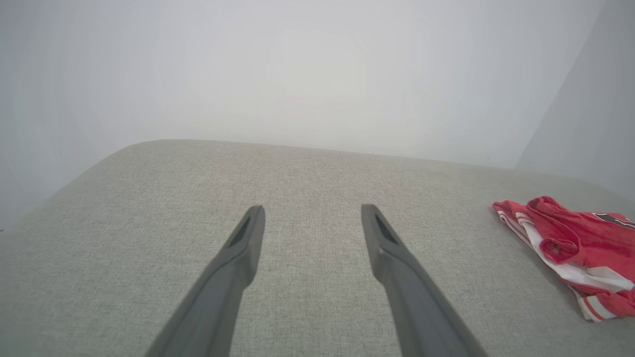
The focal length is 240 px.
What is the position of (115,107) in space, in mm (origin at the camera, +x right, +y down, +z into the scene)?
(-509, -154, 597)

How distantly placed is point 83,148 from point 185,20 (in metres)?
0.473

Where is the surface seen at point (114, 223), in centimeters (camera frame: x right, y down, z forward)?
(-22.5, 6.1, 26.2)

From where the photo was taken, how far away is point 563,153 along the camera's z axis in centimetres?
70.6

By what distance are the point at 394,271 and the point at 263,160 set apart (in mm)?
359

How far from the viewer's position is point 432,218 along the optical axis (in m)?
0.307

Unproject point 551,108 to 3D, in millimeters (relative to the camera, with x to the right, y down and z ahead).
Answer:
(646, -166, 636)

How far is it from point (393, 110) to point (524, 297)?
49.2 centimetres

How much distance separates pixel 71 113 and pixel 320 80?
64.9cm

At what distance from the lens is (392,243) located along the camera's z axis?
8.0 cm

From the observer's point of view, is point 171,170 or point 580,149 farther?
point 580,149

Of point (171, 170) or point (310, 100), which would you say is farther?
point (310, 100)

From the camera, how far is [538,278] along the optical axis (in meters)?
0.244

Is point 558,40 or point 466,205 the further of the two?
point 558,40

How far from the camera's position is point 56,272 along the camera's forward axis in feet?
0.669

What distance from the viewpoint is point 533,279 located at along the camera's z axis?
242 mm

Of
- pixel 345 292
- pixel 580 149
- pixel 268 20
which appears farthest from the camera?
pixel 580 149

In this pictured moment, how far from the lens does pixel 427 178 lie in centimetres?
40.2

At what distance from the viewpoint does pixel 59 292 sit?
0.617ft

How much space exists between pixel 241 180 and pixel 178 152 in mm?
164

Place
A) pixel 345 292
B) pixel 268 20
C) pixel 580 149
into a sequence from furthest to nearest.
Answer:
1. pixel 580 149
2. pixel 268 20
3. pixel 345 292

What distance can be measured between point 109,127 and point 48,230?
1.586 ft

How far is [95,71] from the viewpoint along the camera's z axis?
553mm
